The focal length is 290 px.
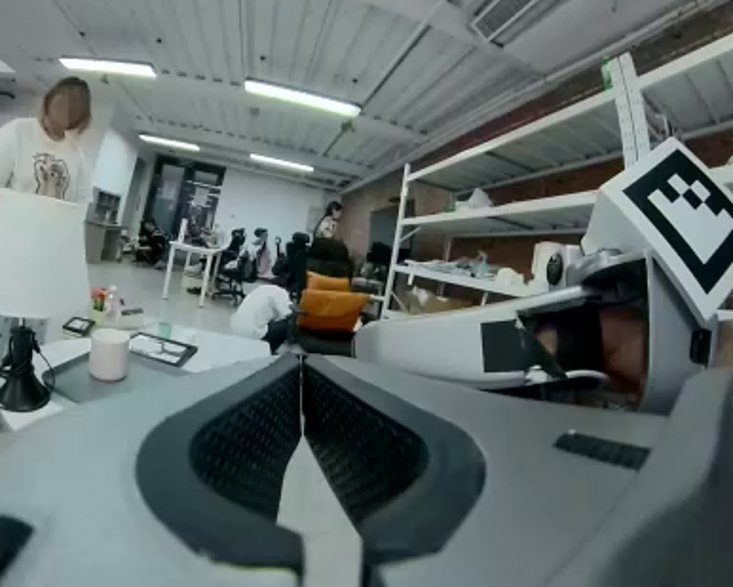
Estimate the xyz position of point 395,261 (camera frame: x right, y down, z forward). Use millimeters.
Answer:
(277, -293, 2709)

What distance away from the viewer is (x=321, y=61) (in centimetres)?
222.6

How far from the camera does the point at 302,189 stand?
16.177ft

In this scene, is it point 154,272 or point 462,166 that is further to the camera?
point 154,272

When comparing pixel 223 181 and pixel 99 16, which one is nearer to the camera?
pixel 99 16

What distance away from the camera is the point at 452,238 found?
292.9cm

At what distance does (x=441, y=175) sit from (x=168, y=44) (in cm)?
316.0

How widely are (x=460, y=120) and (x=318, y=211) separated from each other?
3.05 m

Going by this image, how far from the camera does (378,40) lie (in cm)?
189.8

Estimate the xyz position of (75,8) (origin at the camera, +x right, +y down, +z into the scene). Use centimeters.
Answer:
(-265.1, -254.5, 88.7)

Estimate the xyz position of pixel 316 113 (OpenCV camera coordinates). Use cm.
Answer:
(-60.6, -243.0, 332.7)

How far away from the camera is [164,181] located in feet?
13.10

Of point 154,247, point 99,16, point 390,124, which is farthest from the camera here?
point 154,247

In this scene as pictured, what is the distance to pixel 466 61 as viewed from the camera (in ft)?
6.79

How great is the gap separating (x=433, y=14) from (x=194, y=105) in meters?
3.69

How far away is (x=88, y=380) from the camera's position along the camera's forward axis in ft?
1.40

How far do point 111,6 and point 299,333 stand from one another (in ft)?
11.26

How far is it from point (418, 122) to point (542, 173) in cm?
210.2

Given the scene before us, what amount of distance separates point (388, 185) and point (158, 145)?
4275mm

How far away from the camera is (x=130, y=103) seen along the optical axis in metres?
2.93

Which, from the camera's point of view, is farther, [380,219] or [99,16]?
[380,219]

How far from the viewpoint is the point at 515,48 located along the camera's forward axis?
4.932 feet

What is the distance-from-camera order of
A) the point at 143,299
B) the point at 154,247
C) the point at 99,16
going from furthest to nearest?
the point at 154,247 > the point at 143,299 > the point at 99,16
